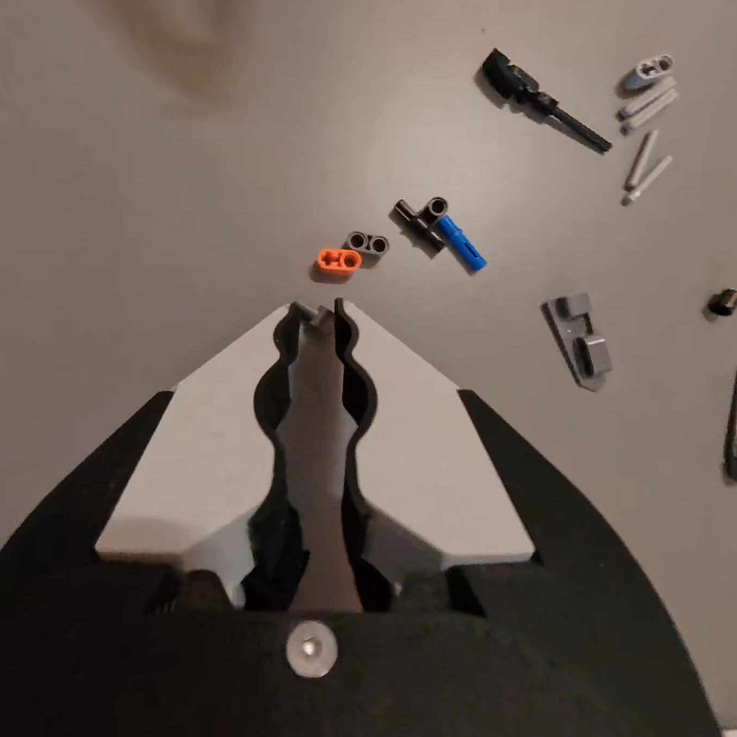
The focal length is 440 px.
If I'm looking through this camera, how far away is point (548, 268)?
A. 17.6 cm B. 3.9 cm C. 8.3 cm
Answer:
A
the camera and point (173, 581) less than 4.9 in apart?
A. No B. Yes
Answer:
B
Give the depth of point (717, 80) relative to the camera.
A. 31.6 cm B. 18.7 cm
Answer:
B
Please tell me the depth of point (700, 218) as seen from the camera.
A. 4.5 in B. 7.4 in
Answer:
B
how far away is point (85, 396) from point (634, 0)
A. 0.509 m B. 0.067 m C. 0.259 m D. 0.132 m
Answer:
C
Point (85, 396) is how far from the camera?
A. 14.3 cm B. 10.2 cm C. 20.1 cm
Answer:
A
